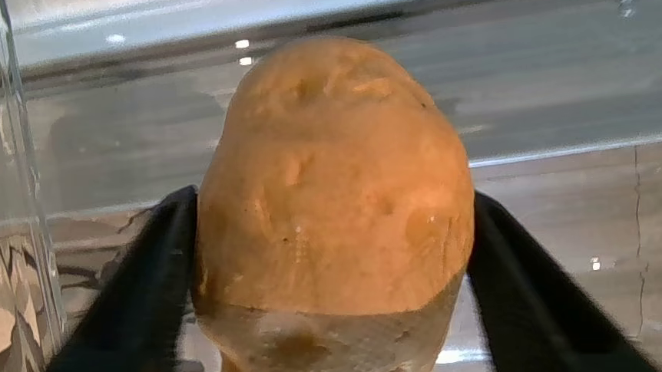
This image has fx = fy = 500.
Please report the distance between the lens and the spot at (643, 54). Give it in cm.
21.1 centimetres

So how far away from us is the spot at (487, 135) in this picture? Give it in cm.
21.6 centimetres

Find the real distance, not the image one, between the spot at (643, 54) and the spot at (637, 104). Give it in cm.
1.9 centimetres

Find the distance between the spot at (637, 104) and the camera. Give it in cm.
21.4 centimetres

